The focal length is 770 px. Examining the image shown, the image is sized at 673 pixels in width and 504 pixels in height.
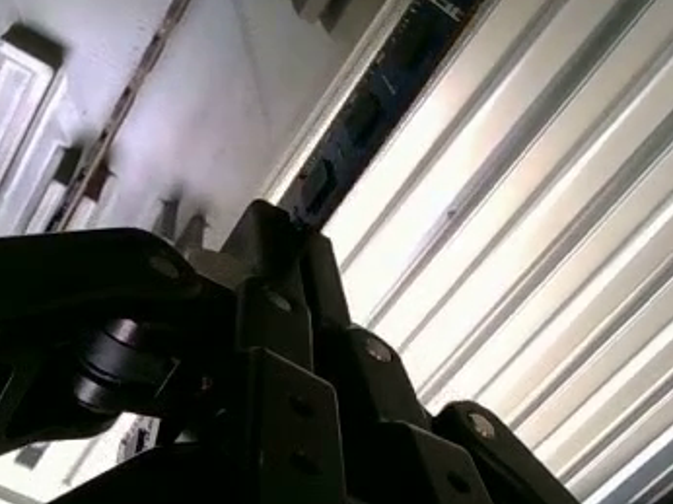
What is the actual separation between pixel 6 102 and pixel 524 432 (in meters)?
0.232

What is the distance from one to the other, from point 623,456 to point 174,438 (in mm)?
275

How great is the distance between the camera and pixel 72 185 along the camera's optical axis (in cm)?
22.6

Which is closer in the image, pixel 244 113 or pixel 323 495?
pixel 323 495

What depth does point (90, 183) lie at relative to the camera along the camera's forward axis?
23.1 centimetres

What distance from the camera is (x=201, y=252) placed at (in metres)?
0.128

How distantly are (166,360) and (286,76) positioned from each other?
0.474 feet

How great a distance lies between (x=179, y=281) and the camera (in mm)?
110

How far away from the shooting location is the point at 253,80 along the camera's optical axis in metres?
0.233

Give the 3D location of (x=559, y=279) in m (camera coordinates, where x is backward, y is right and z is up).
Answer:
(-0.286, 0.079, -0.010)

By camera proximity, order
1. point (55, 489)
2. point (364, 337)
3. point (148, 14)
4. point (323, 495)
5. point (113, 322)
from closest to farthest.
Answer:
point (323, 495) < point (113, 322) < point (364, 337) < point (148, 14) < point (55, 489)

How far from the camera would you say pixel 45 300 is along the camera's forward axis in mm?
88

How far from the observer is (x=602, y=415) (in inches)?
12.58

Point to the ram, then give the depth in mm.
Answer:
(391, 80), 144 mm

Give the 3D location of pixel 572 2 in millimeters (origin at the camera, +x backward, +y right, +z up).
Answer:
(-241, 69, 74)

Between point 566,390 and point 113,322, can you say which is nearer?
point 113,322

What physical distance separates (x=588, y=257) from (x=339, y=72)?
0.113 meters

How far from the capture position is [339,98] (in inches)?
9.67
